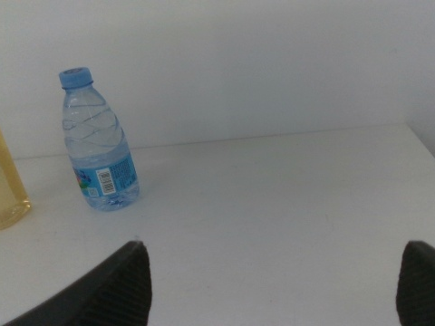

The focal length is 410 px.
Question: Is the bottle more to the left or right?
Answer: left

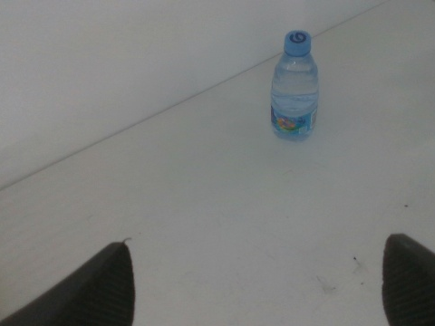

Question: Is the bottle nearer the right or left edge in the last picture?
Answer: right

